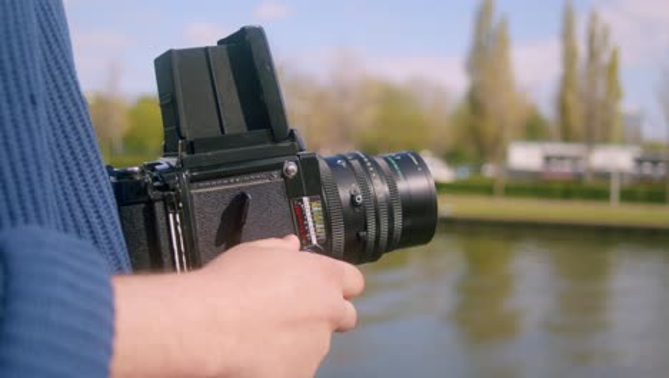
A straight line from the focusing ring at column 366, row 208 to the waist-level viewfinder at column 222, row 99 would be 16.2 centimeters long.
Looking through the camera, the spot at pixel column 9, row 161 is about 54.7 centimeters away.
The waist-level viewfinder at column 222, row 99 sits 73.9 centimeters from the camera.
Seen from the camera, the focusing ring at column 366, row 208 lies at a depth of 83.8 centimeters.
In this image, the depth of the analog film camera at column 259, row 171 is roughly 73.2 centimeters.
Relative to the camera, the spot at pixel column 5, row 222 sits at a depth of 53.9 centimeters.
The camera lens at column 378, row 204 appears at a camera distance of 85.6 centimeters.
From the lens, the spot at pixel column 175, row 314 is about 55.1 centimeters away.
